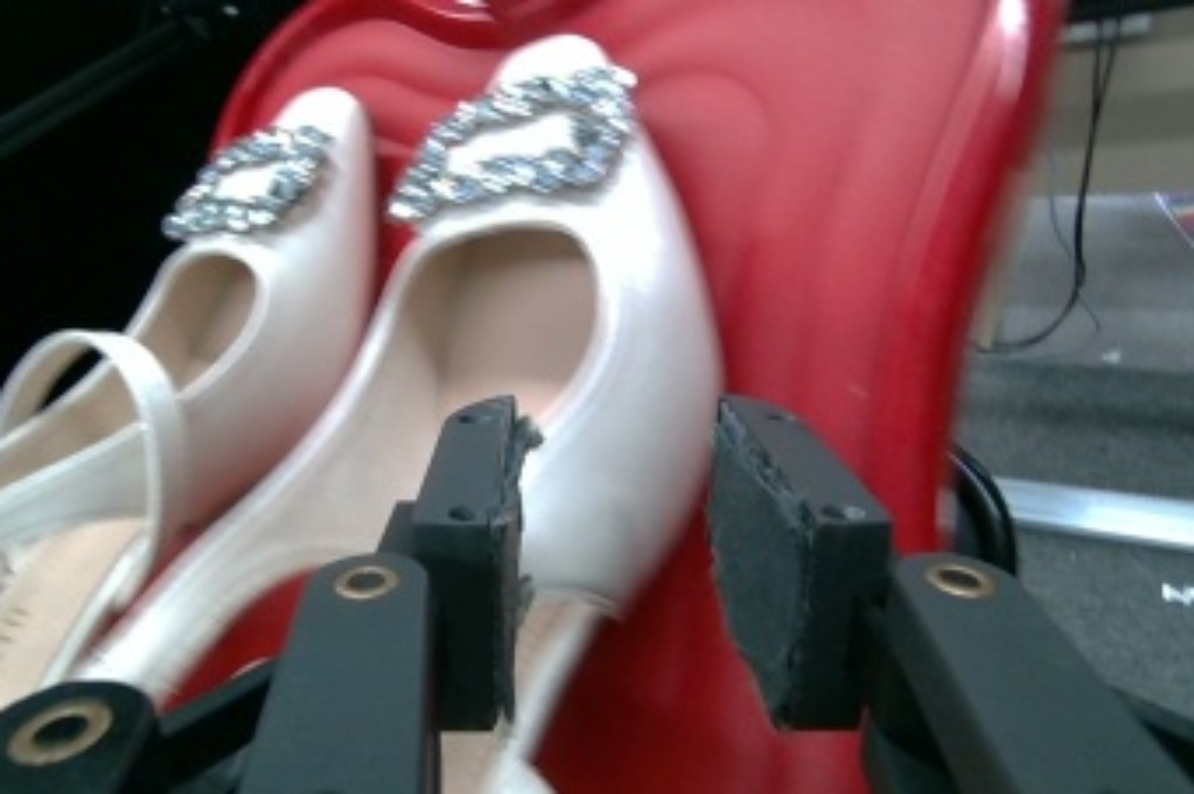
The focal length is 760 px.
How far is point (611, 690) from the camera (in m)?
0.162
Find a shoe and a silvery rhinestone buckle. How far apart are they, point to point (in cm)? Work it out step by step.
Shoe: at (96, 484), depth ~ 17.7 cm
Silvery rhinestone buckle: at (285, 152), depth ~ 21.9 cm
Offset in the image plane ~ 9.7 cm
Depth offset = 21.9 - 17.7 = 4.2 cm
Distance = sqrt(offset in the image plane**2 + depth offset**2) = sqrt(9.7**2 + 4.2**2) = 10.6 cm
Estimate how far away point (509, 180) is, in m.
0.171
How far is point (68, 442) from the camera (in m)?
0.221
